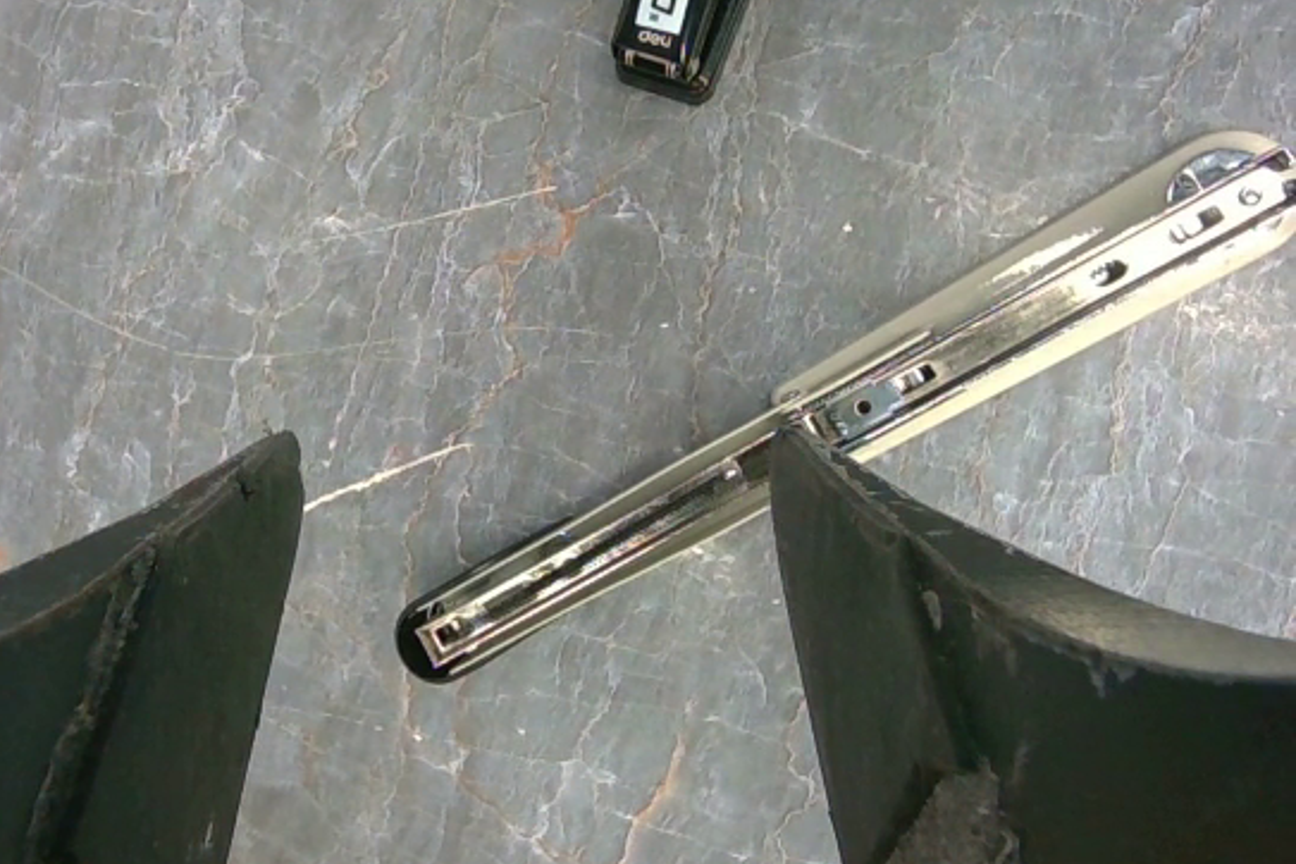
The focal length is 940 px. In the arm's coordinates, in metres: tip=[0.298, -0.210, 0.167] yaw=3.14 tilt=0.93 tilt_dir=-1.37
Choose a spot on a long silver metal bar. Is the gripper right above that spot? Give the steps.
Long silver metal bar: at (1208, 211)
Spot straight below the gripper: (667, 409)
Gap right in the image ~ 0.153 m
Gap up in the image ~ 0.055 m
Image right, in the arm's axes = (cos(yaw), sin(yaw)) = (cos(3.14), sin(3.14)) = (-1.000, 0.002)
Image up, in the arm's axes = (-sin(yaw), cos(yaw)) = (-0.002, -1.000)
Move = gap right * image right + gap up * image up = 0.153 * (-1.000, 0.002) + 0.055 * (-0.002, -1.000) = (-0.153, -0.055) m
Goal = tip + move = (0.298, -0.210) + (-0.153, -0.055) = (0.145, -0.265) m
Distance to move = sqrt((-0.153)**2 + (-0.055)**2) = 0.163 m
Lined up (within 0.02 m)? 0.163 >= 0.02, so no
